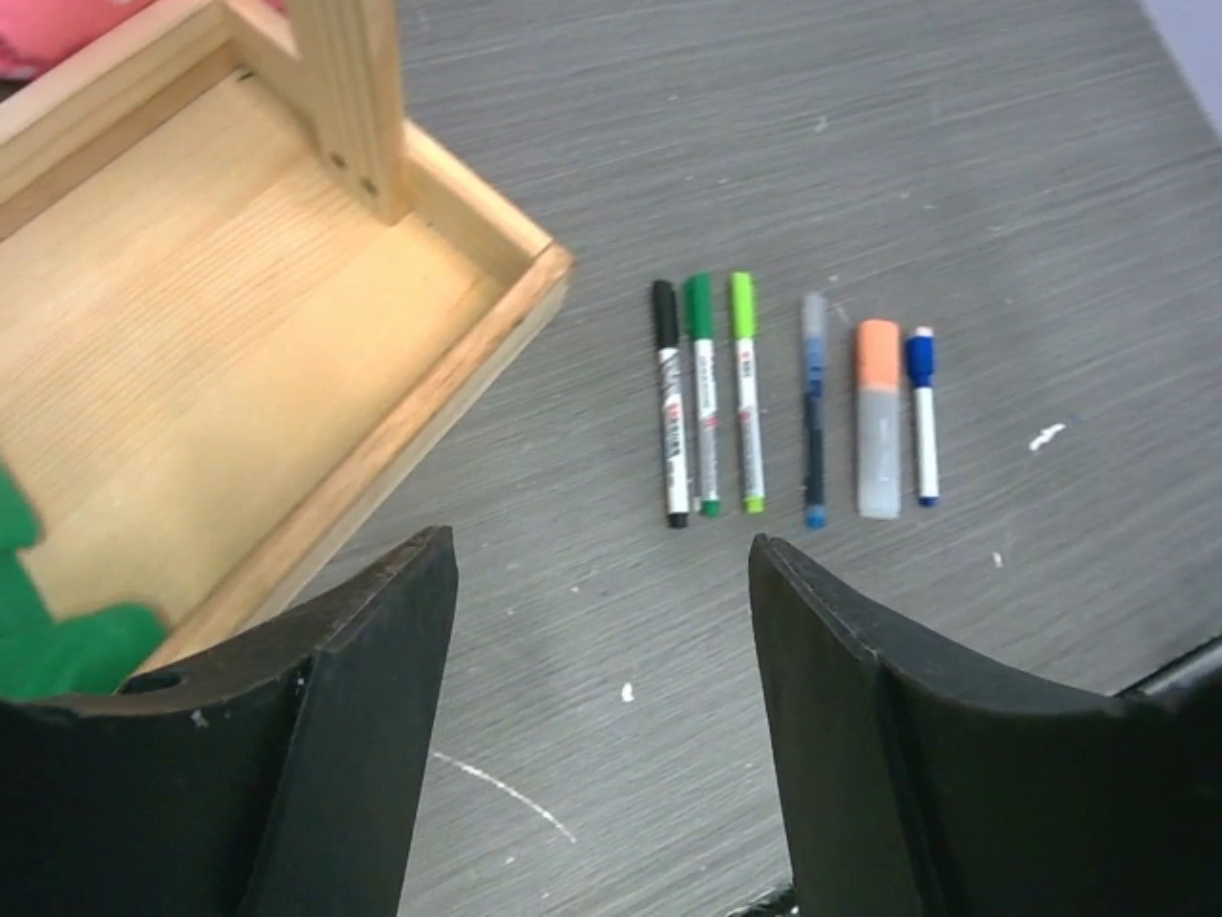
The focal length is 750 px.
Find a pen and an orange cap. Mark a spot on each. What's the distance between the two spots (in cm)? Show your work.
Pen: at (663, 295), depth ≈ 42.3 cm
Orange cap: at (875, 335), depth ≈ 44.4 cm
Difference in the image plane ≈ 12.9 cm
Depth difference = 44.4 − 42.3 = 2.1 cm
Straight-line distance = √(difference in the image plane² + depth difference²) = √(12.9² + 2.1²) = 13.1 cm
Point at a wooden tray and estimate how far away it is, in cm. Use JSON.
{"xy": [264, 291], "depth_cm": 38.0}
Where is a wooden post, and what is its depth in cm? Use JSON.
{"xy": [346, 37], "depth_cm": 28.5}
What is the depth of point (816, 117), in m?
0.491
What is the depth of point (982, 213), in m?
0.501
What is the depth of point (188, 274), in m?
0.373
